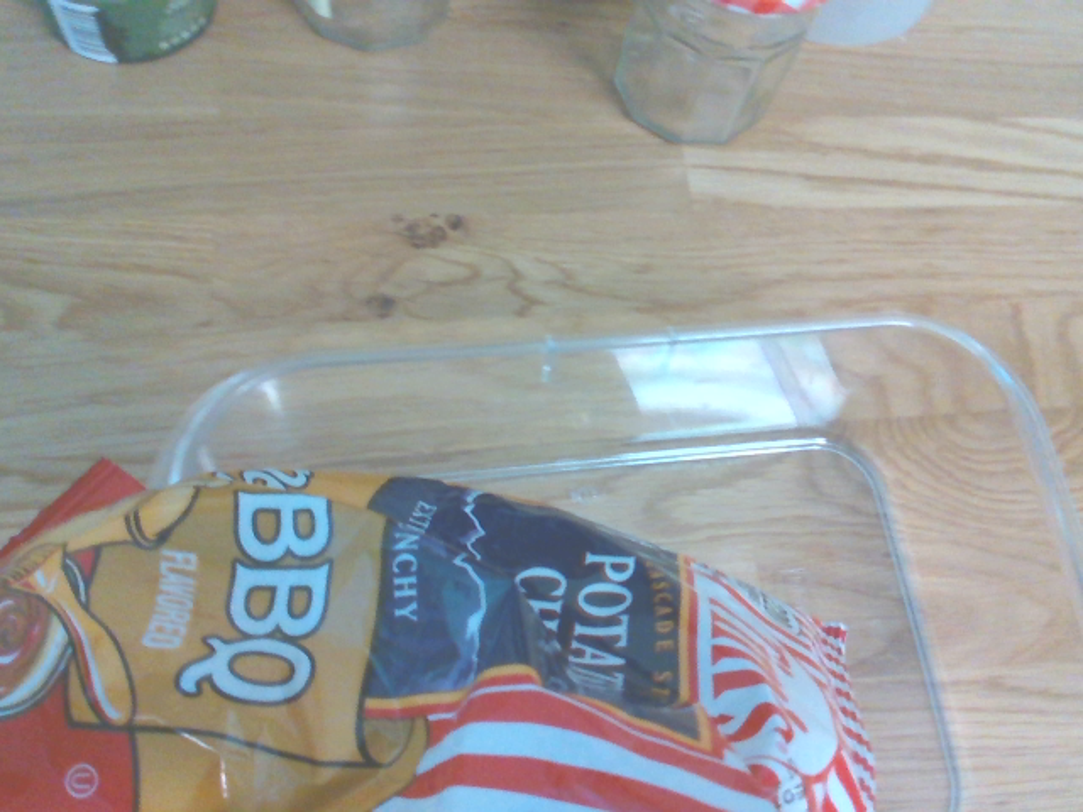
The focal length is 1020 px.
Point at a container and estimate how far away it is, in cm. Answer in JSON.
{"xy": [704, 63], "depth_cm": 42.2}
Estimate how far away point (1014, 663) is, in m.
0.39
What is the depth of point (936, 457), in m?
0.42
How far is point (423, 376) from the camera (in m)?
0.40
